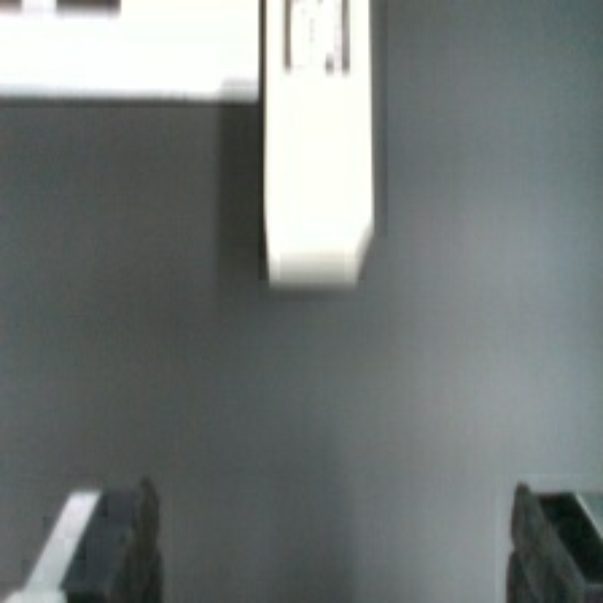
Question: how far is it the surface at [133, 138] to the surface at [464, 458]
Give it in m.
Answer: 0.14 metres

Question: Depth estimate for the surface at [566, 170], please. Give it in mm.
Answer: 170 millimetres

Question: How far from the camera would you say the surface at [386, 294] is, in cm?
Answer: 16 centimetres

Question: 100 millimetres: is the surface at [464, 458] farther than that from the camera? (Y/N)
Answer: Y

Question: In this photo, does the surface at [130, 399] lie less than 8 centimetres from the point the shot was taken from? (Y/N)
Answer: N

